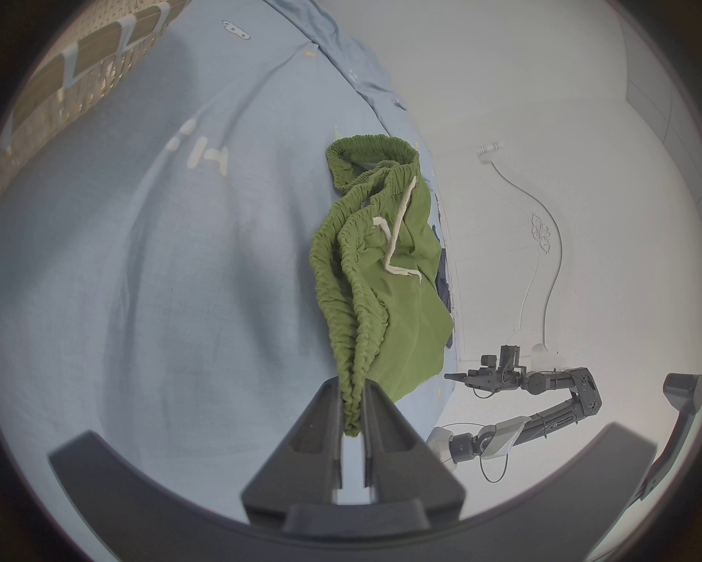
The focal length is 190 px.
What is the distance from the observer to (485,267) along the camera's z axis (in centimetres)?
86.6

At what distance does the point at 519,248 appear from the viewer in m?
0.767

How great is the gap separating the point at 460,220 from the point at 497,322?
61.0 cm

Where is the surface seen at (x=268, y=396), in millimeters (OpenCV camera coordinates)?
(-56, 78, 112)

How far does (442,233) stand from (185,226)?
1.080 meters

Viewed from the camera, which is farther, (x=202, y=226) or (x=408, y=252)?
(x=408, y=252)

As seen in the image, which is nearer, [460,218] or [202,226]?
[202,226]

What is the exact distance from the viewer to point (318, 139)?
7.99 inches

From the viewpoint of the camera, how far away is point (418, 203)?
189 millimetres

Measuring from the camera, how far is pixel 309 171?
0.592 feet

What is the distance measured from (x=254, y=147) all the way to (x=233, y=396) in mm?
185

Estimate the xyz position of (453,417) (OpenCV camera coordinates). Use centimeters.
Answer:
(44.4, 58.4, 64.4)

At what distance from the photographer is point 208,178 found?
9.5cm

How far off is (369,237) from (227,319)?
0.412 ft

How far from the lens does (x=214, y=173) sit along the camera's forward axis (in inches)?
3.88

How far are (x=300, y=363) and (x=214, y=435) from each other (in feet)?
0.260

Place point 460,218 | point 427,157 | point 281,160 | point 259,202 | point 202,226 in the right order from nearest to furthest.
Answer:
1. point 202,226
2. point 259,202
3. point 281,160
4. point 427,157
5. point 460,218

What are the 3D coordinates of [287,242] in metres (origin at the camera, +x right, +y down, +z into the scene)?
(-0.051, -0.032, 0.148)

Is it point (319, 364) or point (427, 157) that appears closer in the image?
point (319, 364)

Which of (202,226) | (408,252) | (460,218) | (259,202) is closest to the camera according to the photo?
(202,226)

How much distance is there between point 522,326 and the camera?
0.692 metres

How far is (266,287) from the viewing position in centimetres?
12.7

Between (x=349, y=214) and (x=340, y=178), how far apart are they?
96mm
